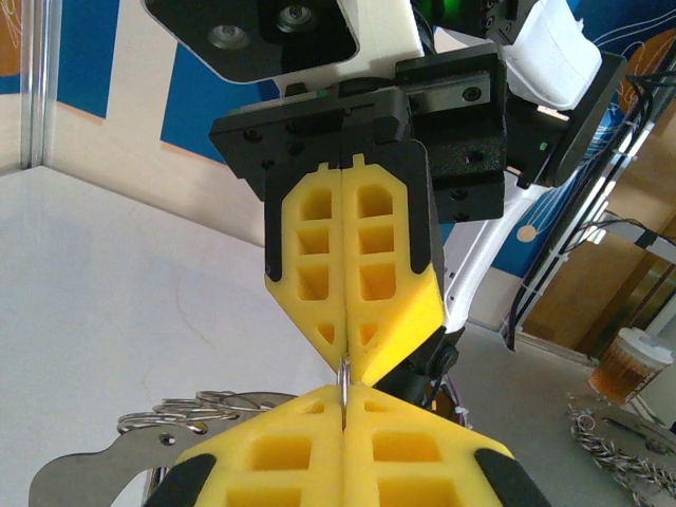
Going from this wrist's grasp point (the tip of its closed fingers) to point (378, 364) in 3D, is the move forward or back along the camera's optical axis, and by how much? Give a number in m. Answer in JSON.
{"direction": "forward", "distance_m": 0.021}

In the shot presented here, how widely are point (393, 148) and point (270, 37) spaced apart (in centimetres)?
4.4

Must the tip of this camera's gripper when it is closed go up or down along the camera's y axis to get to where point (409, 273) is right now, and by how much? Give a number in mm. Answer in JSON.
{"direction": "up", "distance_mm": 29}

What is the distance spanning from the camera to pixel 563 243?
768 mm

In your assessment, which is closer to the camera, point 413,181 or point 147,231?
point 413,181

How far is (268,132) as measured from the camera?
0.469 feet

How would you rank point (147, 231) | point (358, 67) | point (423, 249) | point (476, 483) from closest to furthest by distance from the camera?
point (476, 483), point (423, 249), point (358, 67), point (147, 231)

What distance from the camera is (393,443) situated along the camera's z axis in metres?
0.072

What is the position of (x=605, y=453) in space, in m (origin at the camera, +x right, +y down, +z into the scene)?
(0.387, 0.291, 0.596)

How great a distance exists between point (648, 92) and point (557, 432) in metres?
0.539

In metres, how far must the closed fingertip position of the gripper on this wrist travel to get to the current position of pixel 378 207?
0.059

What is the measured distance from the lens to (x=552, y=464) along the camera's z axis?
574 mm

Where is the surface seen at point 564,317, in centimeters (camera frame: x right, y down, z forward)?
(58.4, 16.7, 106.7)

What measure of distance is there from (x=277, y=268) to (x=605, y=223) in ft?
2.563

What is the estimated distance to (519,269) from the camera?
0.824 meters

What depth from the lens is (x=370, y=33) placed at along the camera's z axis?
0.123m

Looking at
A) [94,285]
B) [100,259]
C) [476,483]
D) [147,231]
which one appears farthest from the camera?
[147,231]

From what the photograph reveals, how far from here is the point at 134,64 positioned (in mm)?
755

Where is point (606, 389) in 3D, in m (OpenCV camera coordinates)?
(0.502, 0.255, 0.770)

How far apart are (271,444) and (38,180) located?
2.941ft

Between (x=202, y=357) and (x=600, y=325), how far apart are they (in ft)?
3.297

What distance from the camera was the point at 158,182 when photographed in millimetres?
835

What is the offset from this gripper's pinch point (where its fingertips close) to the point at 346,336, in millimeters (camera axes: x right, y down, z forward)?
(1, -12, 22)

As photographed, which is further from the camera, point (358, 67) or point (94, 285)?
point (94, 285)

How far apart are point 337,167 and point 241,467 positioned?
0.089 metres

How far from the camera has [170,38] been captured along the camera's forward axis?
732 mm

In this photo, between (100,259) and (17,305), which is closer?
(17,305)
